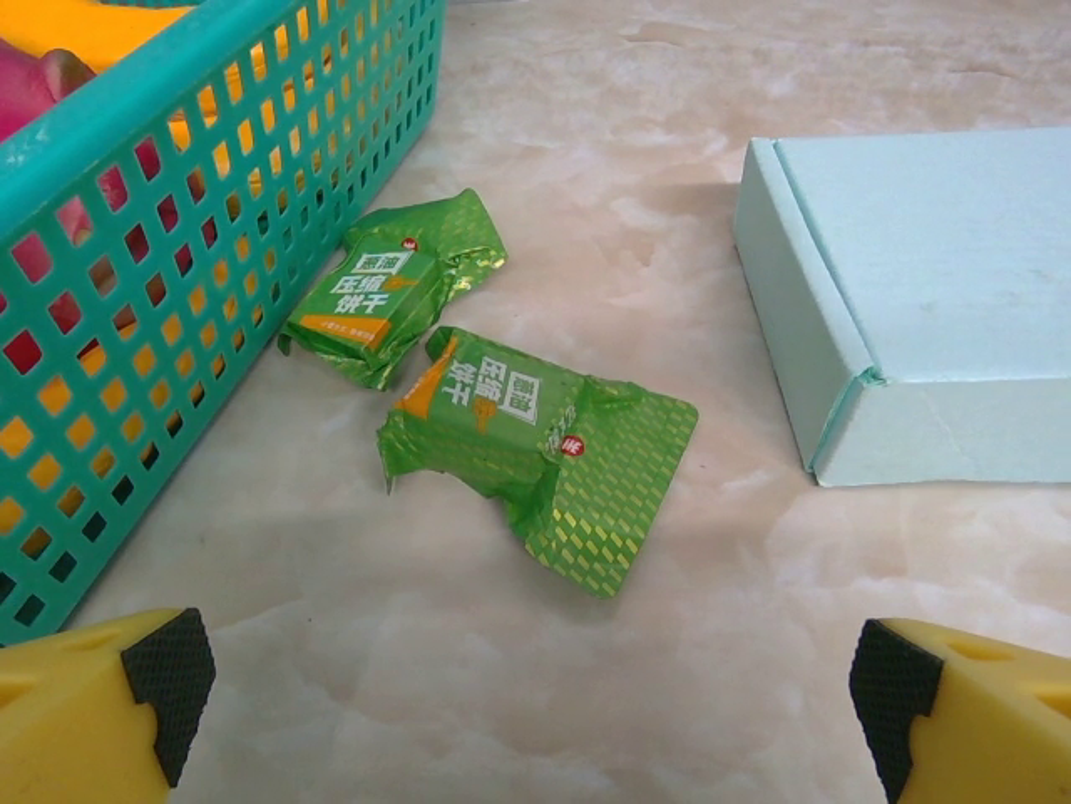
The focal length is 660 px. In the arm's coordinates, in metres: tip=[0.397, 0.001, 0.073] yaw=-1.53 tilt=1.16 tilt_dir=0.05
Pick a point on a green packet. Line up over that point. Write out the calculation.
Green packet: at (578, 451)
Where the gripper would land: (533, 752)
Gap right in the picture ~ 0.012 m
Gap up in the picture ~ 0.070 m
Picture right, in the arm's axes = (cos(yaw), sin(yaw)) = (cos(-1.53), sin(-1.53)) = (0.041, -0.999)
Picture up, in the arm's axes = (-sin(yaw), cos(yaw)) = (0.999, 0.041)
Move = gap right * picture right + gap up * picture up = 0.012 * (0.041, -0.999) + 0.070 * (0.999, 0.041) = (0.070, -0.009) m
Goal = tip + move = (0.397, 0.001) + (0.070, -0.009) = (0.467, -0.008) m
Length of the move = sqrt(0.070**2 + (-0.009)**2) = 0.071 m
Lined up to begin with (within 0.02 m)? 0.071 >= 0.02, so no
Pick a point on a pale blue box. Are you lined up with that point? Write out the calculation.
Pale blue box: at (906, 260)
Where the gripper would land: (533, 752)
Gap right in the picture ~ 0.096 m
Gap up in the picture ~ 0.104 m
Picture right, in the arm's axes = (cos(yaw), sin(yaw)) = (cos(-1.53), sin(-1.53)) = (0.041, -0.999)
Picture up, in the arm's axes = (-sin(yaw), cos(yaw)) = (0.999, 0.041)
Move = gap right * picture right + gap up * picture up = 0.096 * (0.041, -0.999) + 0.104 * (0.999, 0.041) = (0.108, -0.092) m
Goal = tip + move = (0.397, 0.001) + (0.108, -0.092) = (0.505, -0.091) m
Length of the move = sqrt(0.108**2 + (-0.092)**2) = 0.142 m
Lined up (within 0.02 m)? 0.142 >= 0.02, so no
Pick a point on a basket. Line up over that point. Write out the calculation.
Basket: at (280, 109)
Where the gripper would land: (533, 752)
Gap right in the picture ~ -0.066 m
Gap up in the picture ~ 0.135 m
Picture right, in the arm's axes = (cos(yaw), sin(yaw)) = (cos(-1.53), sin(-1.53)) = (0.041, -0.999)
Picture up, in the arm's axes = (-sin(yaw), cos(yaw)) = (0.999, 0.041)
Move = gap right * picture right + gap up * picture up = -0.066 * (0.041, -0.999) + 0.135 * (0.999, 0.041) = (0.132, 0.071) m
Goal = tip + move = (0.397, 0.001) + (0.132, 0.071) = (0.529, 0.072) m
Length of the move = sqrt(0.132**2 + 0.071**2) = 0.150 m
Lined up to begin with (within 0.02 m)? 0.150 >= 0.02, so no
